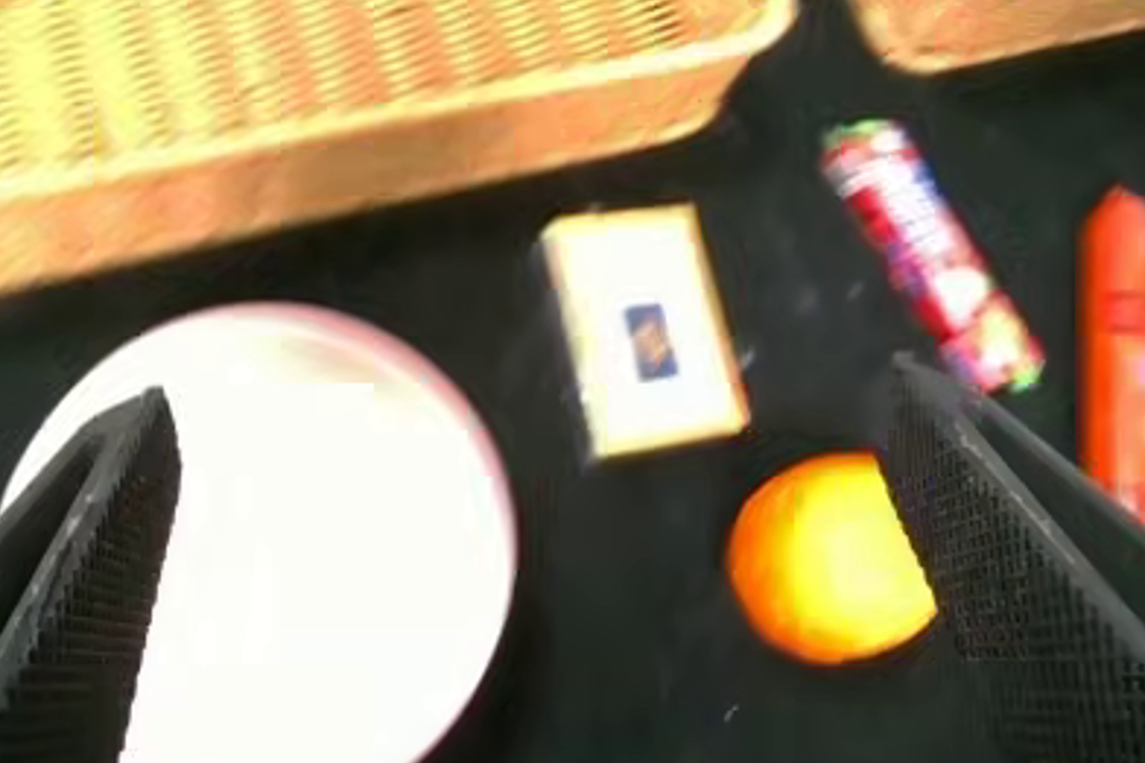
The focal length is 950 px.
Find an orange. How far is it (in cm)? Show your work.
Pixel: (833, 591)
Edge pixels: (783, 474), (860, 657)
Size in the image = √((860 - 783)² + (657 - 474)²) = 199 px
Physical size ≈ 6.7 cm
Distance = focal length · physical size / size in the image = 950 · 6.7 / 199 = 32.0 cm
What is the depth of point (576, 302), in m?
0.37
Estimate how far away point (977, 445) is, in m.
0.10
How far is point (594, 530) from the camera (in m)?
0.36
